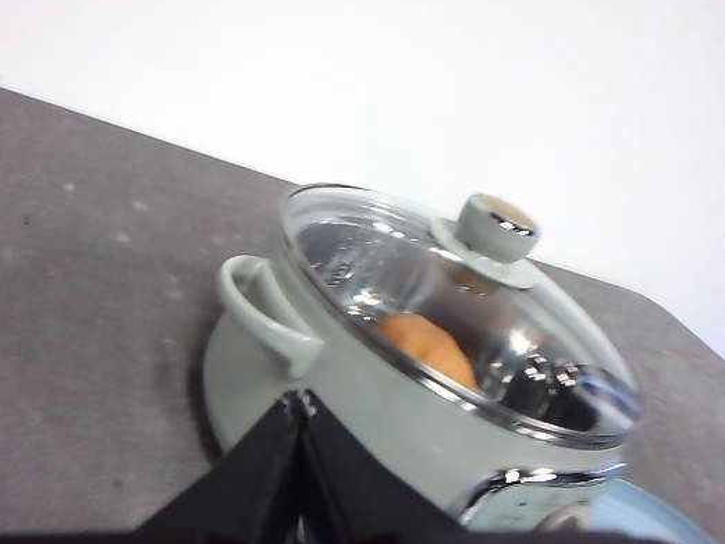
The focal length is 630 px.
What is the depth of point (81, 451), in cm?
34.5
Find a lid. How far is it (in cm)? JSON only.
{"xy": [487, 365], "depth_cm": 43.7}
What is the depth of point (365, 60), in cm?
81.4
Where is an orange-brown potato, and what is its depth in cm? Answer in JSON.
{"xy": [425, 341], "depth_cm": 39.0}
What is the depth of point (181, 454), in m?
0.374
